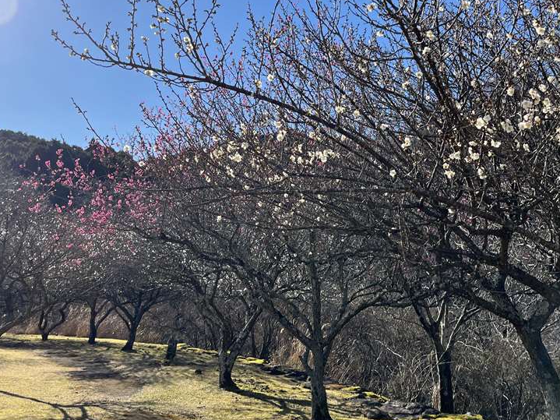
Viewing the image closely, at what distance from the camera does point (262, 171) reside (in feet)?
20.7

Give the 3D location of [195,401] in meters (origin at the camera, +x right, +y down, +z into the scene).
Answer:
(-2.24, 5.12, 14.16)

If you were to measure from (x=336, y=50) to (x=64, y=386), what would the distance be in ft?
47.7

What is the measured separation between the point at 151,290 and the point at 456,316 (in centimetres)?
1586

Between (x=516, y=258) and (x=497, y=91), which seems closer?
(x=497, y=91)

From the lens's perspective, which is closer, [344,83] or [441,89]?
[441,89]

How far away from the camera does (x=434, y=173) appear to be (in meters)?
4.50

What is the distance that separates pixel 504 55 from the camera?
538 centimetres

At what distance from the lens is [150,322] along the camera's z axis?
1477 inches

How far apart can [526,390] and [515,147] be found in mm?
15399

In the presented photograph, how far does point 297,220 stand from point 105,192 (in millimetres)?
16048

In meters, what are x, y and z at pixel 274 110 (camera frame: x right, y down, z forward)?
(-0.07, -1.35, 6.82)

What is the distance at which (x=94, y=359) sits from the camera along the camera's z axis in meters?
23.6

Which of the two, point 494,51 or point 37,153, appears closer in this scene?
point 494,51

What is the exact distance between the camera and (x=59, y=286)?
15.2m

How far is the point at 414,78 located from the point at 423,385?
15803 mm

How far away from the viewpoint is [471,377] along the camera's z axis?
17.8 metres

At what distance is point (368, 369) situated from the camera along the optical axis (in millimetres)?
21721

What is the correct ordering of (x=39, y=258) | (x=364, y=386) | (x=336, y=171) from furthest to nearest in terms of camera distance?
(x=364, y=386) > (x=39, y=258) > (x=336, y=171)

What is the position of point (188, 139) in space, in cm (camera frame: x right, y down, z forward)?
(-125, -98, 703)

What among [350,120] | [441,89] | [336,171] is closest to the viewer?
[441,89]

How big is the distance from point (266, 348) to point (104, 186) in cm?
1207

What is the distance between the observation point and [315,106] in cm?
496
